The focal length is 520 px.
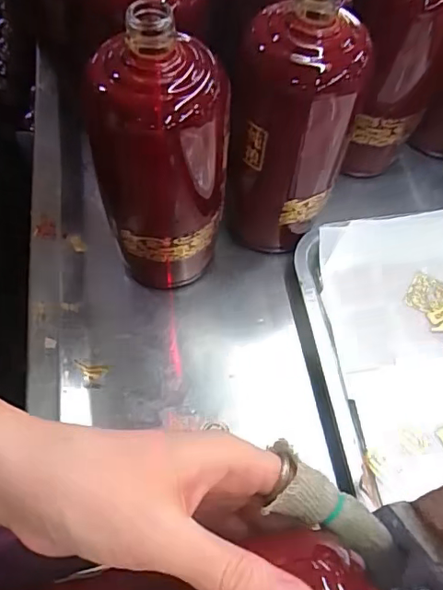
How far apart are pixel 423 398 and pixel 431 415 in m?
0.013

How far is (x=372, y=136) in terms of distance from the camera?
45.4cm

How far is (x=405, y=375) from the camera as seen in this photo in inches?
14.76

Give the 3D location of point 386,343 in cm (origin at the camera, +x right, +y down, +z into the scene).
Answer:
(12.3, 3.7, 38.9)

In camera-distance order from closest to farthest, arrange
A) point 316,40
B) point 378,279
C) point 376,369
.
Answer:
1. point 316,40
2. point 376,369
3. point 378,279

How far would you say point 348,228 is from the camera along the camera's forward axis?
42.8 centimetres

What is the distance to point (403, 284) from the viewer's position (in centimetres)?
41.7

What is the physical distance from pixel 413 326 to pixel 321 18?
8.68 inches

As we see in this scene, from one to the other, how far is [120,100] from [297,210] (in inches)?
6.09

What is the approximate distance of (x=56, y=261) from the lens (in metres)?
0.418

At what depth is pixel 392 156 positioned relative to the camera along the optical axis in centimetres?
49.6

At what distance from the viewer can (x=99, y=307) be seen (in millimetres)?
399

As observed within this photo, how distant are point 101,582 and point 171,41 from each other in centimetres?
26.6

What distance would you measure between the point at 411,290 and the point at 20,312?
1.953 feet

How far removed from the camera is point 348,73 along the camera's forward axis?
323 mm

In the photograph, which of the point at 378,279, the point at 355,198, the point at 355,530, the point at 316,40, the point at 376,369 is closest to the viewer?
the point at 355,530

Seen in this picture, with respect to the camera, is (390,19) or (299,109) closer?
(299,109)

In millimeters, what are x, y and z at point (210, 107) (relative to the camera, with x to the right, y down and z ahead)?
(-6, -106, 307)

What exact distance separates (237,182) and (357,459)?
221mm

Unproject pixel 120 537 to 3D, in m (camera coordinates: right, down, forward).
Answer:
(-0.035, 0.084, 0.174)

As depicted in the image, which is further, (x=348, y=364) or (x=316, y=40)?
(x=348, y=364)

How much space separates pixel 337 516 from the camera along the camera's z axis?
222 millimetres
